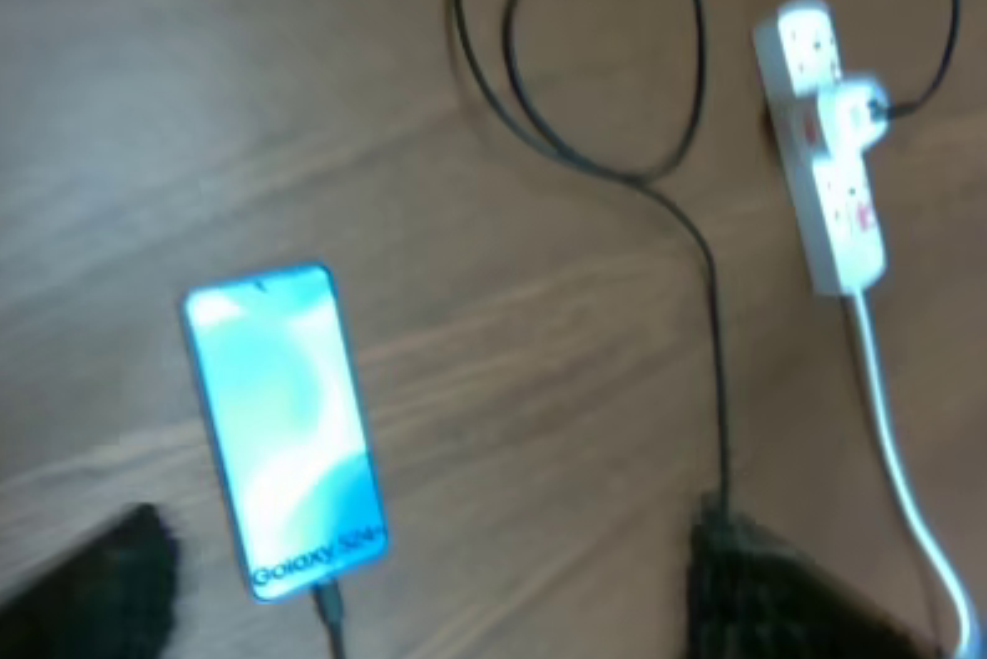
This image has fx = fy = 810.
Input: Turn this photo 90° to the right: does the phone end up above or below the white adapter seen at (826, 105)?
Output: Above
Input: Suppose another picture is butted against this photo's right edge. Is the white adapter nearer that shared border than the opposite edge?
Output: Yes
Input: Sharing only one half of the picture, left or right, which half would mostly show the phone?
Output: Left
